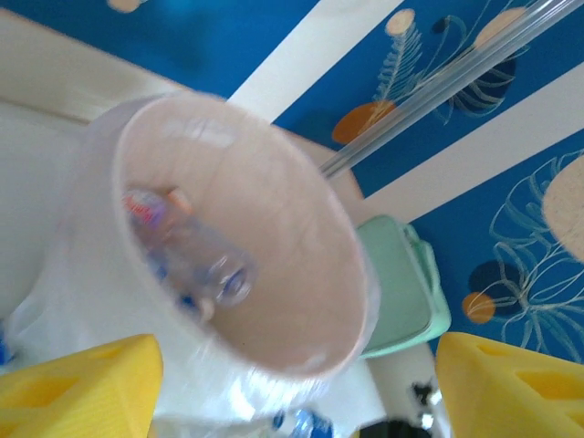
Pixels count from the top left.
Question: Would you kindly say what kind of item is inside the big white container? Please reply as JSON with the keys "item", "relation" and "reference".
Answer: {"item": "plastic bottle", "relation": "in", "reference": "big white container"}

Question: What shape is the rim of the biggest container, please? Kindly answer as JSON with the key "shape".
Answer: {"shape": "round"}

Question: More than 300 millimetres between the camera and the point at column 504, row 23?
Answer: yes

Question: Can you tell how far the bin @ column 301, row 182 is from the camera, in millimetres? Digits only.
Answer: 412

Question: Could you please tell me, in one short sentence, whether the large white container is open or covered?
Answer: The large white container is open at the top.

